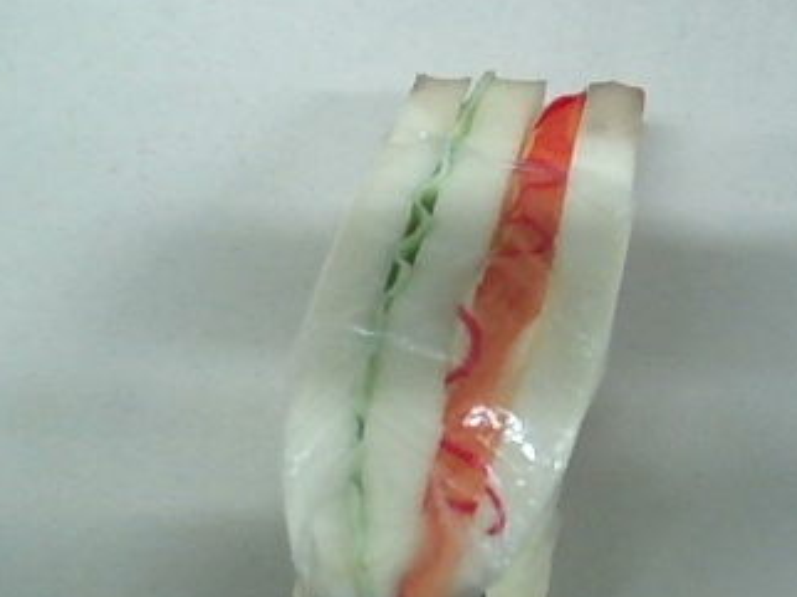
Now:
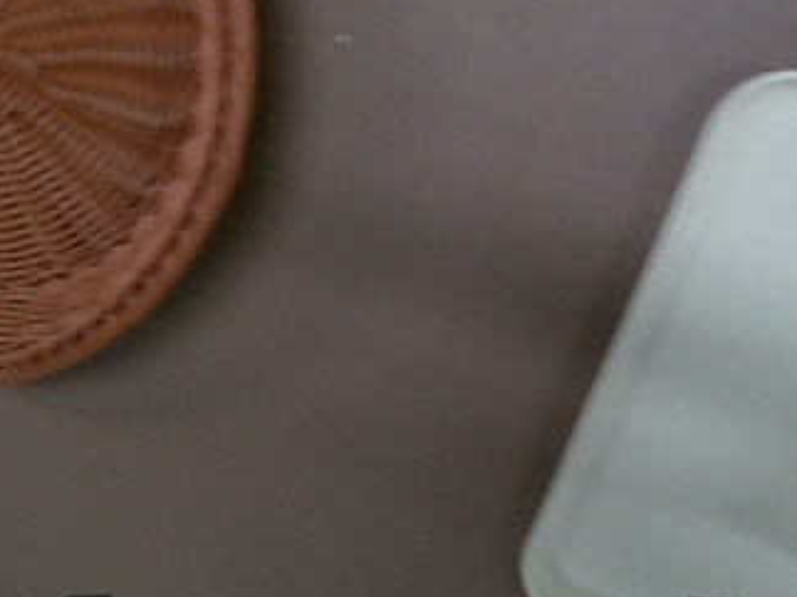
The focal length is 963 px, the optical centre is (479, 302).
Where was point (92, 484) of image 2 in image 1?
out of view
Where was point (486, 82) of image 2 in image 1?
out of view
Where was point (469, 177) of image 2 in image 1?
out of view
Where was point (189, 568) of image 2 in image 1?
out of view
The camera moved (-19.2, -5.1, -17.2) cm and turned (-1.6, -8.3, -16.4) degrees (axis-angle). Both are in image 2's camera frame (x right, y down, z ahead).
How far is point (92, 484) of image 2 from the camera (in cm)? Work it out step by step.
In image 1: out of view, so can't triangulate
Depth ≈ 47.2 cm
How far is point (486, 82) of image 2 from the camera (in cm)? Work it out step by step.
In image 1: out of view, so can't triangulate
Depth ≈ 40.0 cm
